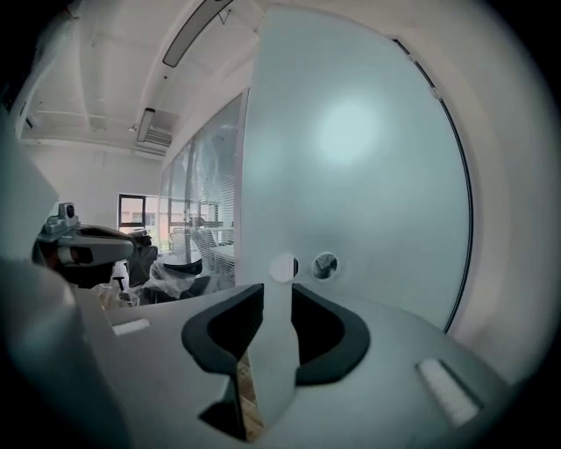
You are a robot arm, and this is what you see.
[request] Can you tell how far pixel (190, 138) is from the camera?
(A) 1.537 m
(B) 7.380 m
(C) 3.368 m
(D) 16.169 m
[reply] (A) 1.537 m
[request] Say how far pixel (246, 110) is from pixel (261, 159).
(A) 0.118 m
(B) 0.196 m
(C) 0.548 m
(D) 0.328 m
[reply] (C) 0.548 m
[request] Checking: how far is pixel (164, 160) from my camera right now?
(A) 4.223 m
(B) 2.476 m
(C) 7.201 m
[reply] (B) 2.476 m
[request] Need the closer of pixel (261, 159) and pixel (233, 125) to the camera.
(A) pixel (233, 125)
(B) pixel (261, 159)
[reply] (B) pixel (261, 159)
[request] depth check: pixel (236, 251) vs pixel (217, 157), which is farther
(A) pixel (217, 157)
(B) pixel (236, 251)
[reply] (A) pixel (217, 157)
